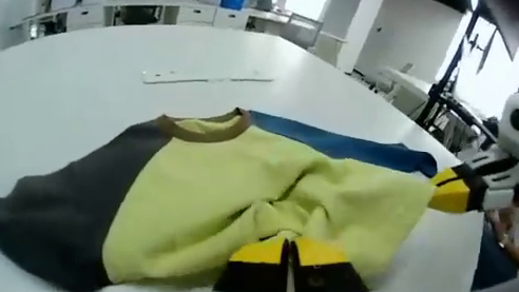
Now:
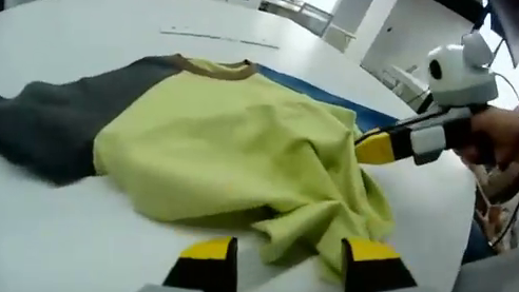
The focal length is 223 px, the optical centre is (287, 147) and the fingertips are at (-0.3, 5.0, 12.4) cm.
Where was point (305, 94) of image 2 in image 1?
[306, 143]
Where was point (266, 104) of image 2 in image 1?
[265, 168]
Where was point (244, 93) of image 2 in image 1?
[240, 156]
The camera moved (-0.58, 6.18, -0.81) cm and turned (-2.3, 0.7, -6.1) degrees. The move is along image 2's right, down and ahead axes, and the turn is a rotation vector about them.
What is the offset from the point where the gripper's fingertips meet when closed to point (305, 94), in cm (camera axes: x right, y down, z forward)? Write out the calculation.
In image 1: (306, 143)
Lens distortion: small
Without the rotation = (306, 143) rotated by (2.3, -0.7, 6.1) degrees = (304, 136)
Parallax in y = 136 - 94 = 42 px
Pixels from centre = 136 - 147 = -11 px
Depth = (focal length * move down - pixels from centre * move ahead) / parallax = (223 * 6.18 - (-11) * (-0.81)) / 42 = (1378.14 - 8.91) / 42 = 1369.23 / 42 = 32.6 cm
Right of the camera ≈ 2.7 cm
Down from the camera ≈ -7.9 cm
Offset = (right, down, depth) - fingertips = (2.7, -7.9, 32.6) - (-0.3, 5.0, 12.4) = (3.0, -12.9, 20.2) cm
Would the fingertips close on that exact spot? no
